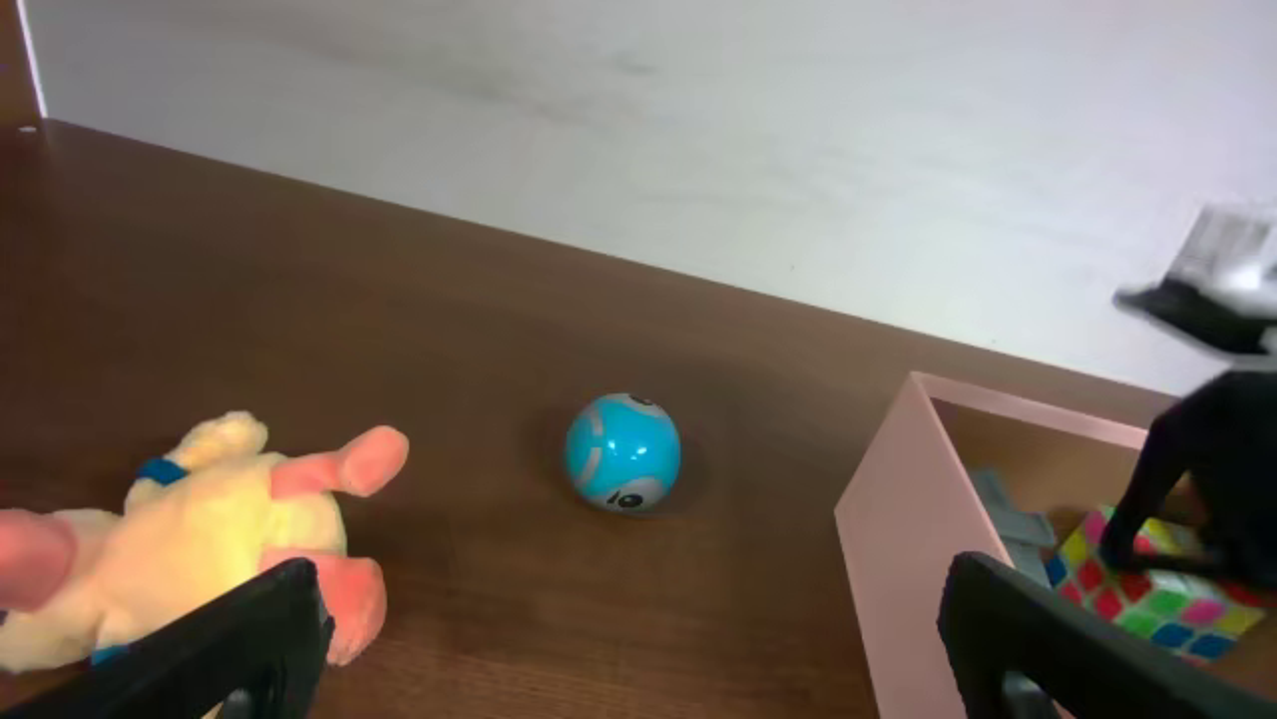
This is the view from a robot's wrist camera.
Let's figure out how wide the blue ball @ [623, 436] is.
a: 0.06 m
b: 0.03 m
a: 0.06 m

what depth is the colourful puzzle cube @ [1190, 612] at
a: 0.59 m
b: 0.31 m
b: 0.31 m

